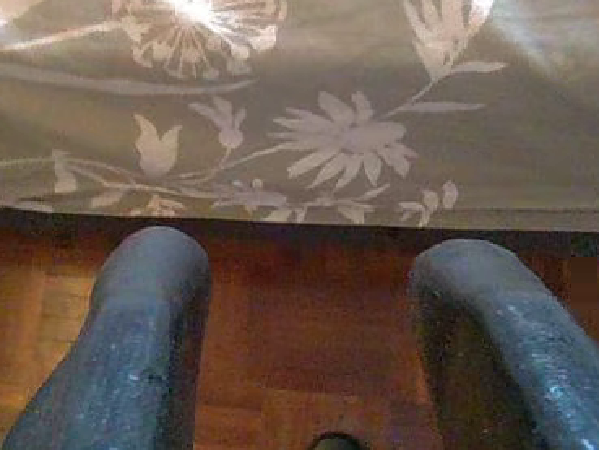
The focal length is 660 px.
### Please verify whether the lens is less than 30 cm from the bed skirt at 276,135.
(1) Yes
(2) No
2

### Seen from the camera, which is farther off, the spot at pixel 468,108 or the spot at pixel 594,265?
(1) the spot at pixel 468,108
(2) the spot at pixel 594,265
2

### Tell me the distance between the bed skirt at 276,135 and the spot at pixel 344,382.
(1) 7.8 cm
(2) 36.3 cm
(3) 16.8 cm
2

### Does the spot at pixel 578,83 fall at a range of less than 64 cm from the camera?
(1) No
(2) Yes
2

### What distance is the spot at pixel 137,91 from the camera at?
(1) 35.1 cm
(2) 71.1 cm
1

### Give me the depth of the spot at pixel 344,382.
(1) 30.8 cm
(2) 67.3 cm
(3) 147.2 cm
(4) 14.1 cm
2

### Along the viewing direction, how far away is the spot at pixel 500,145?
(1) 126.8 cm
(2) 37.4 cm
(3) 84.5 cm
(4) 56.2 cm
2

